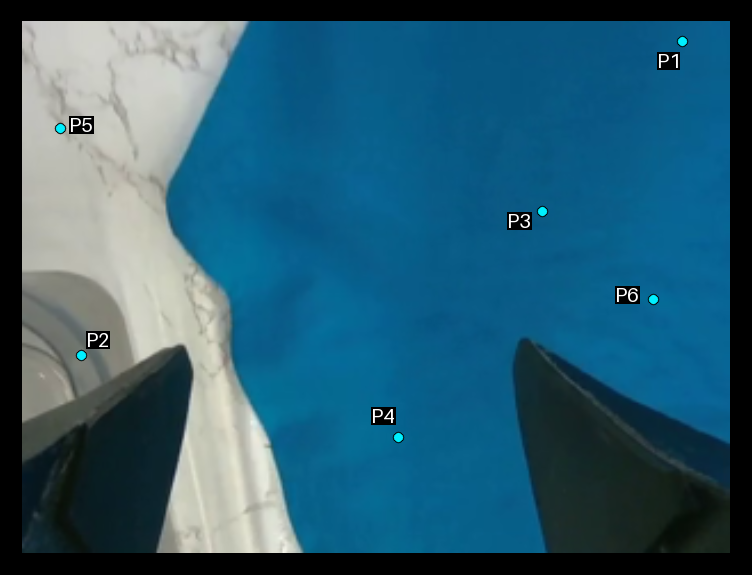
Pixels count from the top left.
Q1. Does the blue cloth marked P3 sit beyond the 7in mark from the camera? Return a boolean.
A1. true

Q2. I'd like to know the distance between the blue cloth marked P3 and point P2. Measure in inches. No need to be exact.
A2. roughly 7in

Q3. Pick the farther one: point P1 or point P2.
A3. point P1

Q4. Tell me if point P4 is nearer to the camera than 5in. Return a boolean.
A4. false

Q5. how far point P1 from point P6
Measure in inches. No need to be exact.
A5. roughly 4in

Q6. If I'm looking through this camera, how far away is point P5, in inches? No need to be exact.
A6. roughly 10in

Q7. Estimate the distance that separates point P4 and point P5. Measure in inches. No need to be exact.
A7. roughly 8in

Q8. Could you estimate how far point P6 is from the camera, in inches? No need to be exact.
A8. roughly 11in

